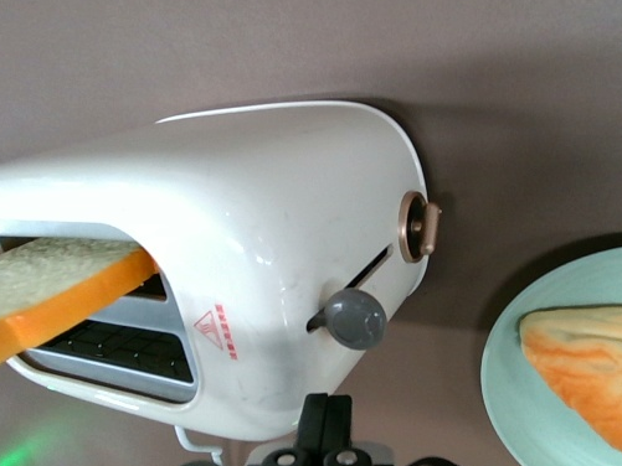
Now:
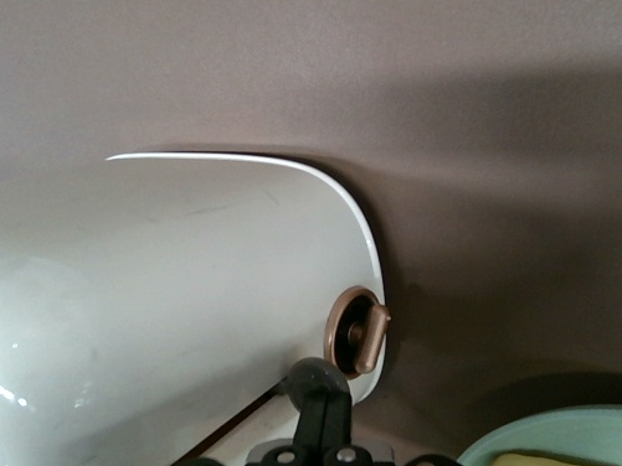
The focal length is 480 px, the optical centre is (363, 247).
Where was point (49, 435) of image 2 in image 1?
[268, 269]
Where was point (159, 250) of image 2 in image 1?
[293, 155]
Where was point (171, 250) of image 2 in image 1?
[301, 156]
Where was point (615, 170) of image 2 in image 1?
[599, 78]
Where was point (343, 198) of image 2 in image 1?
[391, 125]
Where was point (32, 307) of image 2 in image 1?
[237, 188]
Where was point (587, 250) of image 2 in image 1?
[582, 142]
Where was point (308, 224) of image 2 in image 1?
[375, 142]
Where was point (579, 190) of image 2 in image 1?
[573, 97]
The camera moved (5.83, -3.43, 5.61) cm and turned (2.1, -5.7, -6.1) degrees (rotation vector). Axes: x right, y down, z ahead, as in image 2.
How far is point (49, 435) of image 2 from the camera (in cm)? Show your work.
Match in image 1: (268, 269)
Lens distortion: small
With the camera's turn undone = (268, 269) rotated by (-2.1, 5.7, 6.1) degrees = (314, 279)
Disparity in x = 314 − 49 = 265 px
Pixels from centre = 314 − 363 = -49 px
Depth = (focal length × move right − pixels from centre × move ahead) / disparity = (480 × 5.83 − (-49) × 5.61) / 265 = (2798.4 − (-274.89)) / 265 = 3073.29 / 265 = 11.6 cm
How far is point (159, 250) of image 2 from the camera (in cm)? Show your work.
Match in image 1: (293, 155)
Lens distortion: small
With the camera's turn undone = (293, 155) rotated by (-2.1, 5.7, 6.1) degrees = (350, 170)
Disparity in x = 350 − 159 = 191 px
Pixels from centre = 350 − 363 = -13 px
Depth = (focal length × move right − pixels from centre × move ahead) / disparity = (480 × 5.83 − (-13) × 5.61) / 191 = (2798.4 − (-72.93)) / 191 = 2871.33 / 191 = 15.0 cm
